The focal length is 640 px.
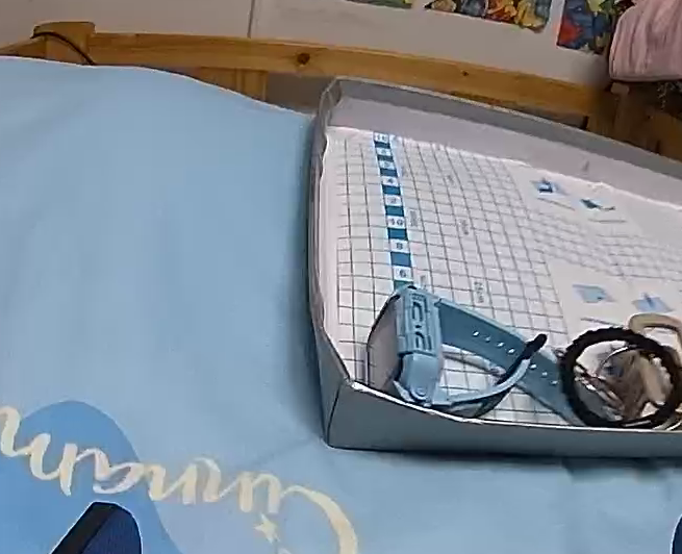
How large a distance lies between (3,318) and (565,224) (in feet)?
1.04

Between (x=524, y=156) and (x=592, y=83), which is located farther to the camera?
(x=592, y=83)

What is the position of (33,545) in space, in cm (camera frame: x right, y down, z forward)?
(-8.5, 6.9, 14.8)

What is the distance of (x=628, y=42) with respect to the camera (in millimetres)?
996

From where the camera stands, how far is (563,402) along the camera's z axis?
26.1cm

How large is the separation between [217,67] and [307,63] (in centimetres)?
15.8

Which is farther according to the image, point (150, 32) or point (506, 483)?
point (150, 32)

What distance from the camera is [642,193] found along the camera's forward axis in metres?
0.44

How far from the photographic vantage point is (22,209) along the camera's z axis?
230 mm

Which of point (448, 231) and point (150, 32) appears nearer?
point (448, 231)

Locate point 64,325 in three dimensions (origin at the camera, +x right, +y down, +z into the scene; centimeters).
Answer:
(-9.8, 1.5, 21.0)

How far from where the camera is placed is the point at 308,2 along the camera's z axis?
1.08 metres

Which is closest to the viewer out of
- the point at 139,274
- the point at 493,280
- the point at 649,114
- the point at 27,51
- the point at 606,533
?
the point at 606,533

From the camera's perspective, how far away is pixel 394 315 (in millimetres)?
238

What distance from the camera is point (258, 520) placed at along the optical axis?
18.8 cm

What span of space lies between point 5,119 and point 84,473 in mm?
195

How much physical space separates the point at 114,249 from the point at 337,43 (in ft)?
3.17

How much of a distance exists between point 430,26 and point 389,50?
87 mm

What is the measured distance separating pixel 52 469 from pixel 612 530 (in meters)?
0.20

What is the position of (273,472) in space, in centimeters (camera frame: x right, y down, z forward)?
(-2.4, 6.5, 20.9)

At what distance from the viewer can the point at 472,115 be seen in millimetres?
415

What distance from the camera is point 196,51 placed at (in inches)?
42.09

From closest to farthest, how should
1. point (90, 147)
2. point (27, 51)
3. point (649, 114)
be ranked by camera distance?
1. point (90, 147)
2. point (27, 51)
3. point (649, 114)
